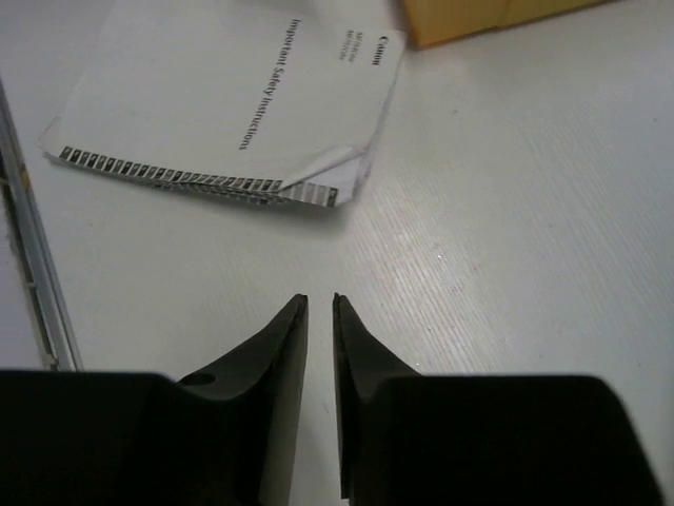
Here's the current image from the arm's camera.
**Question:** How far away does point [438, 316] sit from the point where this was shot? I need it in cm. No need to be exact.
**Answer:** Seen from the camera, point [438, 316] lies at a depth of 30 cm.

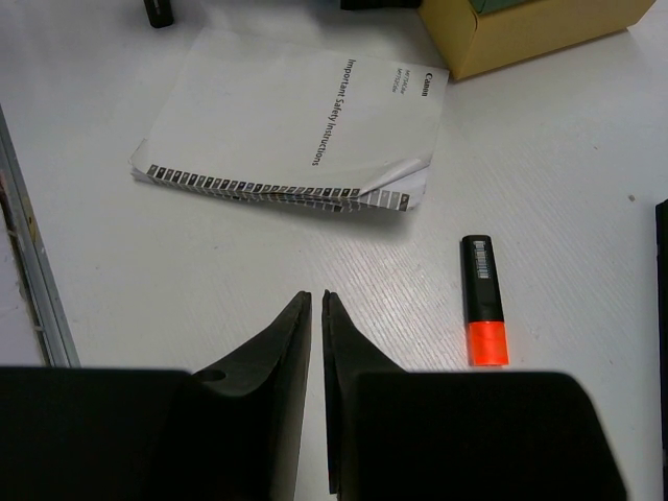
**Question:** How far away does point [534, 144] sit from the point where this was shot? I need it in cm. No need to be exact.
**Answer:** Seen from the camera, point [534, 144] lies at a depth of 38 cm.

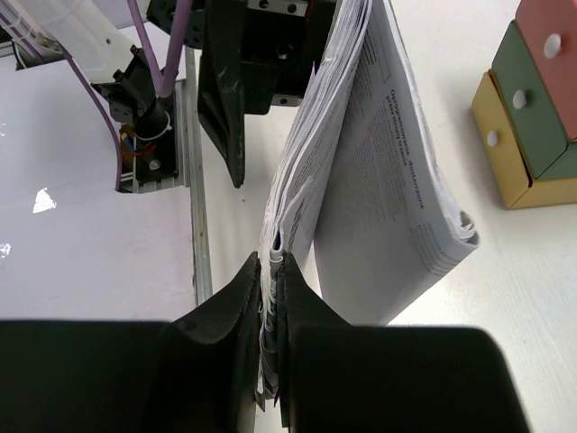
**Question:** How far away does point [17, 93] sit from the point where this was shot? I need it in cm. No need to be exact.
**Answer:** Seen from the camera, point [17, 93] lies at a depth of 71 cm.

